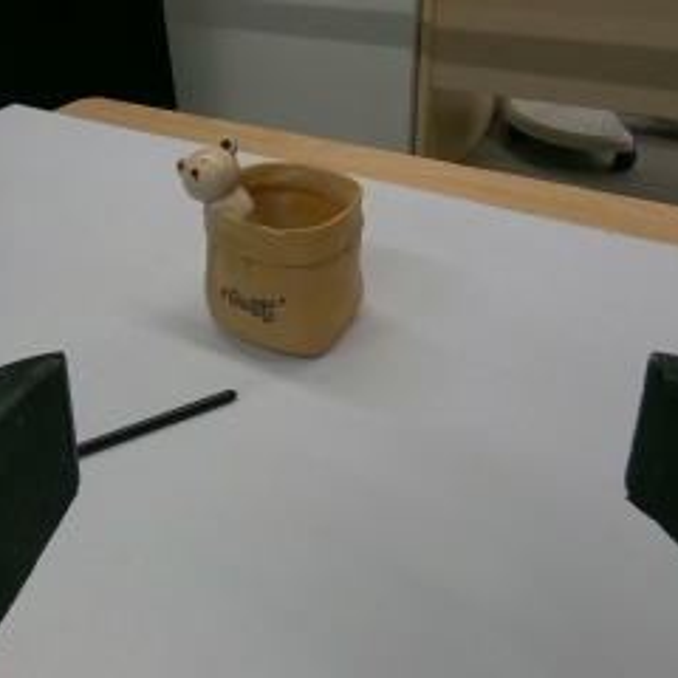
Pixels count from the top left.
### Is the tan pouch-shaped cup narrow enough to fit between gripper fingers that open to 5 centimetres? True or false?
False

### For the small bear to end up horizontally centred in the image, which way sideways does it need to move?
right

